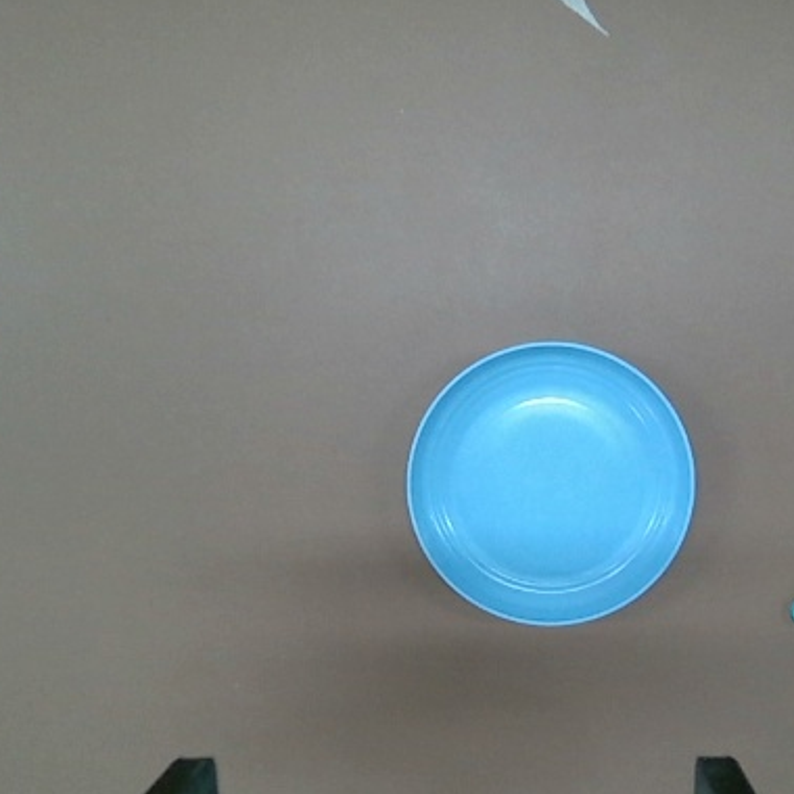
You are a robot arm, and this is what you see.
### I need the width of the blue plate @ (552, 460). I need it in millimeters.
196

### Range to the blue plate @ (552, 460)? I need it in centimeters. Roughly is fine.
57

